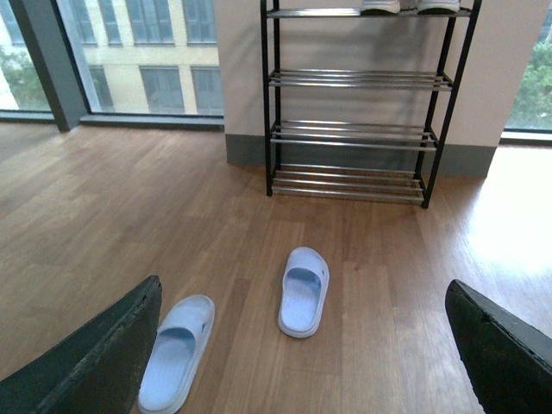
Does the spot at pixel (184, 337) appear deeper in the image than the spot at pixel (517, 185)? Yes or no? No.
Judging by depth only, is the spot at pixel (307, 167) nearer to the viewer than the spot at pixel (50, 97)? Yes or no? Yes.
How far from the camera would you say the spot at pixel (427, 31) is? Answer in meters. Leave out the unit. 1.03
How far is the spot at pixel (260, 187) from me, looking through this camera? Answer in meters. Leave out the unit. 1.21
Let me know the depth of the spot at pixel (111, 327). Answer in meters. Leave out the unit. 0.07
How far is the spot at pixel (184, 337) away from the spot at pixel (517, 185)? Answer in meters. Leave out the unit. 1.23
How far is the spot at pixel (260, 187) located from the spot at pixel (307, 167)? Answer in meters. Leave out the unit. 0.25
Judging from the image, how far is the spot at pixel (427, 31) from the spot at pixel (111, 327)? Answer in meters. Leave out the unit. 1.22
